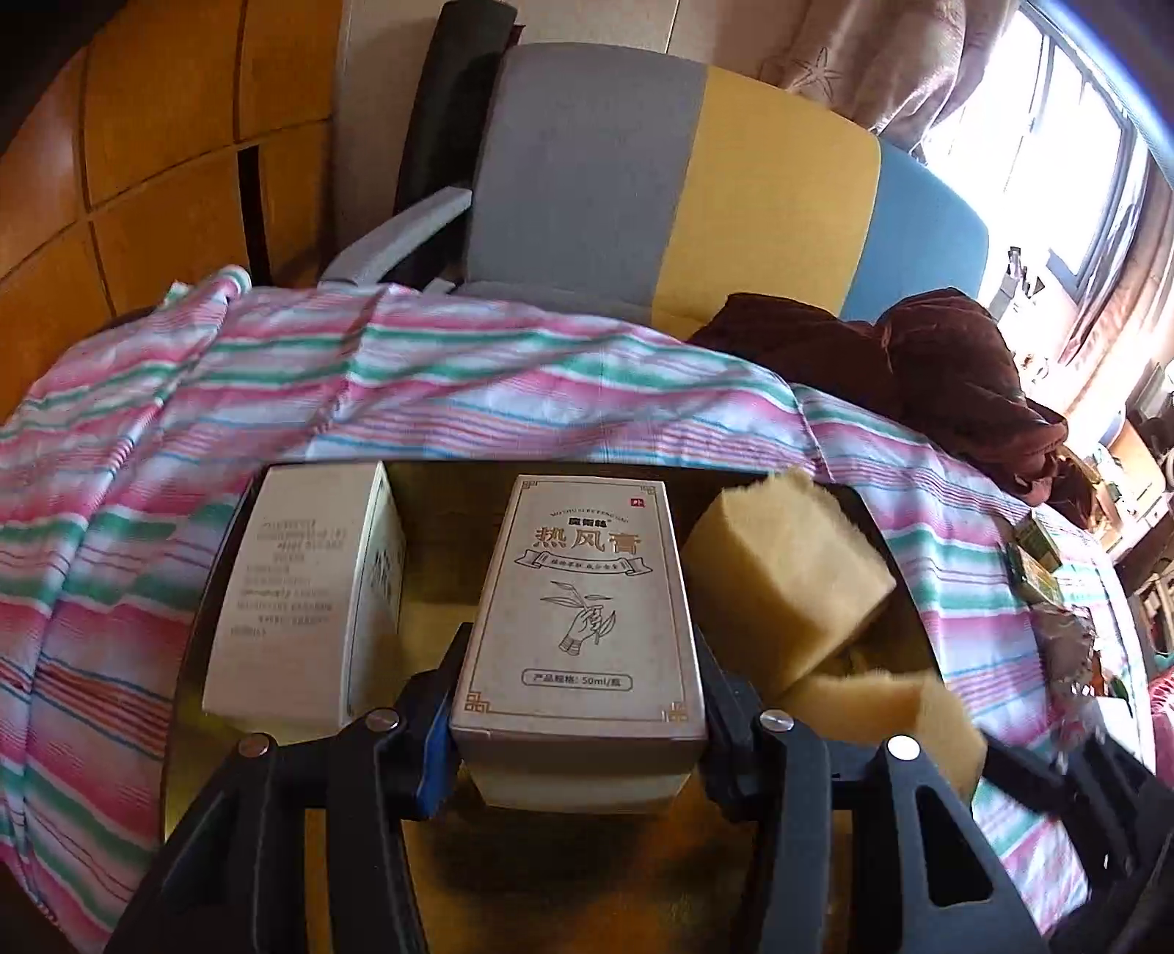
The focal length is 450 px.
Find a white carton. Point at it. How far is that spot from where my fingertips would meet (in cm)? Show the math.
Where the fingertips would meet: at (576, 630), depth ≈ 13.1 cm
White carton: at (577, 710), depth ≈ 8.4 cm
Forward = object depth − fingertip depth = 8.4 − 13.1 = -4.7 cm
Right of the fingertips ≈ 0.0 cm
Down from the fingertips ≈ 0.5 cm
Distance = √(forward² + right² + down²) = √((-4.7)² + 0.0² + 0.5²) = 4.7 cm
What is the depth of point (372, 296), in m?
0.33
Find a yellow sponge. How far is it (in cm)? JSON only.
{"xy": [784, 581], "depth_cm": 13.8}
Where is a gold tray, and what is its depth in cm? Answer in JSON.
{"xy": [499, 879], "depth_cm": 11.4}
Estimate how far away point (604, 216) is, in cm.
69.3
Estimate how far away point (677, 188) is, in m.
0.64
